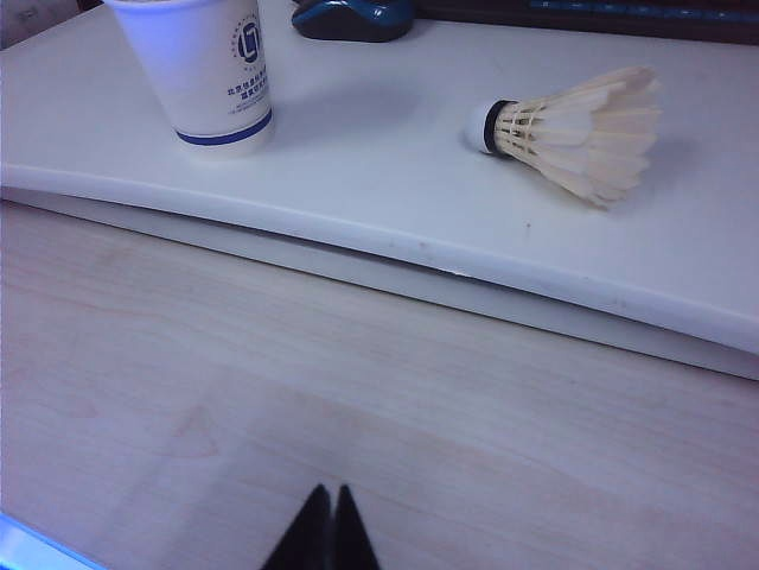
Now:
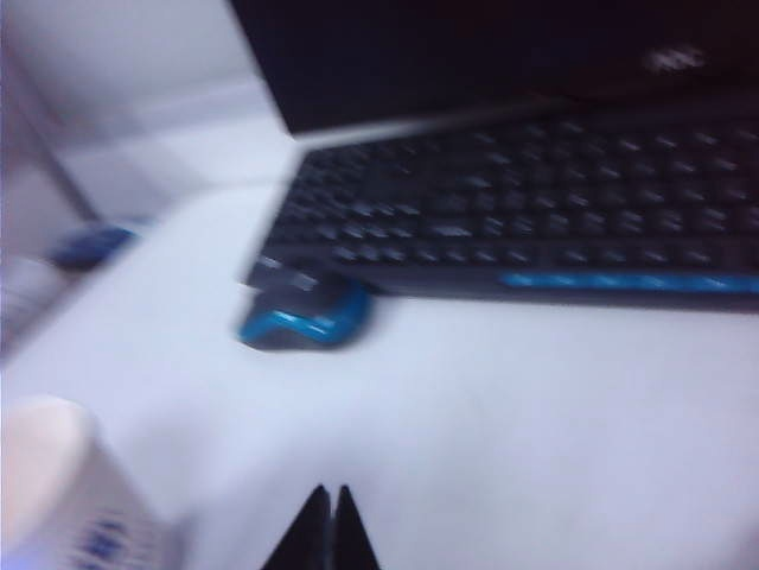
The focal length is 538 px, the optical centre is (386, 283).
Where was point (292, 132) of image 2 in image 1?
out of view
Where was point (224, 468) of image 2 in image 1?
[292, 88]
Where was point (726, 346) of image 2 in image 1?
[677, 53]
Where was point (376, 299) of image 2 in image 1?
[413, 17]
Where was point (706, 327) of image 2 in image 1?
[666, 44]
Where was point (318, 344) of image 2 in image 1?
[368, 29]
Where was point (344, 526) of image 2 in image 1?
on the gripper
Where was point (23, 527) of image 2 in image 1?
out of view
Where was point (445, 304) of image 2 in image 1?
[472, 23]
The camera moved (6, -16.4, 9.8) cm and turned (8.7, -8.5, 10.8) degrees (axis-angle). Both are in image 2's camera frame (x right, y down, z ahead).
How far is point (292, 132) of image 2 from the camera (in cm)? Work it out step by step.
Match in image 1: out of view, so can't triangulate
Estimated depth ≈ 42.9 cm
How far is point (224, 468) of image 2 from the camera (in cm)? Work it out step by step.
Match in image 1: (292, 88)
Lens distortion: small
Without the rotation = (292, 88) rotated by (-8.7, 8.5, -10.8) degrees = (349, 191)
Shift in y = 191 − 468 = -277 px
Pixels from centre = 191 − 283 = -92 px
Depth = (focal length × move down − pixels from centre × move ahead) ÷ shift = (538 × (-16.4) − (-92) × 9.8) ÷ (-277) = (-8823.2 − (-901.6)) ÷ (-277) = -7921.6 ÷ (-277) = 28.6 cm
